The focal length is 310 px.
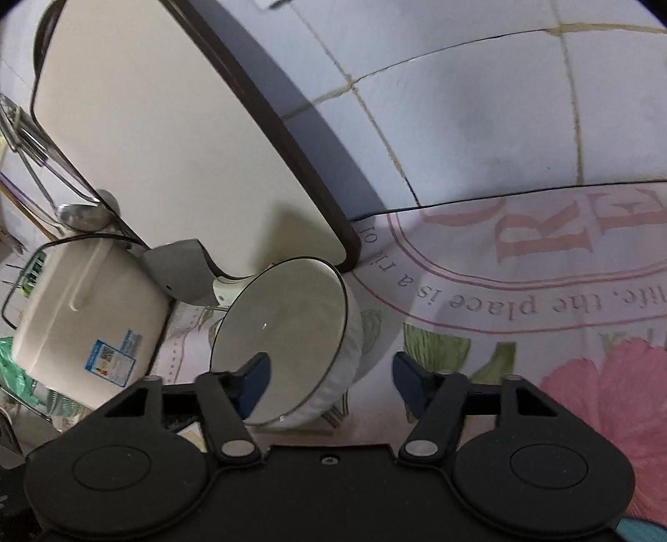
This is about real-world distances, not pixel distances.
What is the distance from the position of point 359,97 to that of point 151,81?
163 millimetres

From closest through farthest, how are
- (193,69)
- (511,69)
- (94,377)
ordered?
(511,69) < (193,69) < (94,377)

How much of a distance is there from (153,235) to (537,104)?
42.5cm

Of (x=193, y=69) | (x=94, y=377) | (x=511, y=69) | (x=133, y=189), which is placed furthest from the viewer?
(x=94, y=377)

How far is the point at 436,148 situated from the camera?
21.8 cm

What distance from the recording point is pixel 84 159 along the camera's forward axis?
26.5 cm

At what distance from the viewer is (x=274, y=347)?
0.187 metres

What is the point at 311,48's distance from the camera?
16.7cm

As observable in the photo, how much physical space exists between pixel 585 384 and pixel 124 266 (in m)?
0.494

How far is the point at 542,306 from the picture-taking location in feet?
0.523

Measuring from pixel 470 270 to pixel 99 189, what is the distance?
0.421 m

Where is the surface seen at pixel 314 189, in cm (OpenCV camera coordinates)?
(-1.1, -7.3, 22.1)

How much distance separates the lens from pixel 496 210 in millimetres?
212

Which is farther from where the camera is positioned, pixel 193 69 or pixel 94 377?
pixel 94 377

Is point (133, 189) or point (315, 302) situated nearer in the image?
point (315, 302)

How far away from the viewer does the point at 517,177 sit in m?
0.210

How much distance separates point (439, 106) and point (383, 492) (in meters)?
0.228

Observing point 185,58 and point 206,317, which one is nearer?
point 185,58

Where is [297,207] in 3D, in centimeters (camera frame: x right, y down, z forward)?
(-2.5, -6.5, 24.1)

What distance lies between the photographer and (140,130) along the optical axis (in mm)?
217

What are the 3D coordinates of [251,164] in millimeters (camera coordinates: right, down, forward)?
(-59, -95, 220)

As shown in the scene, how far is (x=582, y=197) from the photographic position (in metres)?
0.172

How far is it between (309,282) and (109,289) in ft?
1.047
